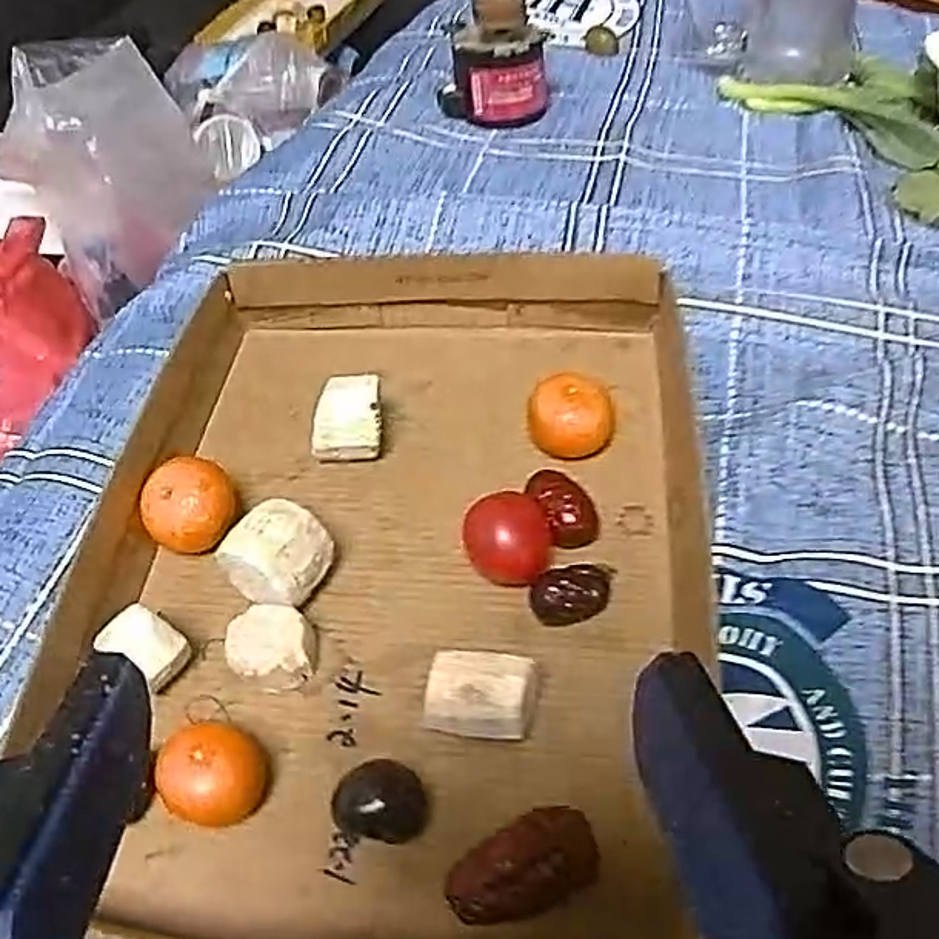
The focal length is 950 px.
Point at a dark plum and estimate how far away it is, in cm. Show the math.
Location: (379, 801)
Endpoints: (331, 809), (428, 796)
Size in pixels = sqrt((428 - 331)^2 + (809 - 796)^2) = 98 px
Real size: about 2.8 cm
Depth = focal length * real size / size in pixels = 950 * 2.8 / 98 = 27.1 cm
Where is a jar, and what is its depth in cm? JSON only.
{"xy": [499, 76], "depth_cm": 54.8}
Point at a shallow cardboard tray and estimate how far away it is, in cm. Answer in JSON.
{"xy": [684, 491], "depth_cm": 32.7}
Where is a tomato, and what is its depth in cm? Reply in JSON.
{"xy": [507, 534], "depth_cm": 31.2}
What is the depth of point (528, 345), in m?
0.42
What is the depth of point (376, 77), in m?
0.63
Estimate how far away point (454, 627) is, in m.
0.32
